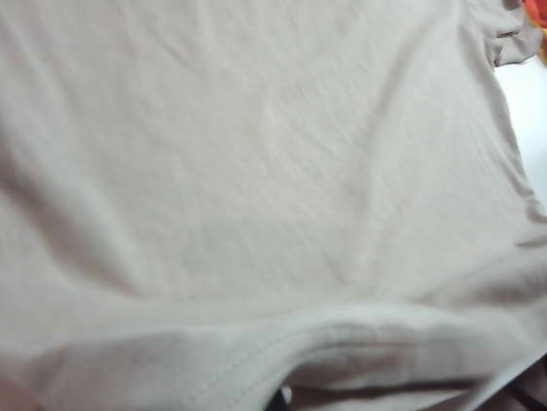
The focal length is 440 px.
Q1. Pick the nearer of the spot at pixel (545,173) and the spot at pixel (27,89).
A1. the spot at pixel (27,89)

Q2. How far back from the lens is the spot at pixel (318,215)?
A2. around 0.274 m

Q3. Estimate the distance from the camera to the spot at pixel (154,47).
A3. around 0.244 m

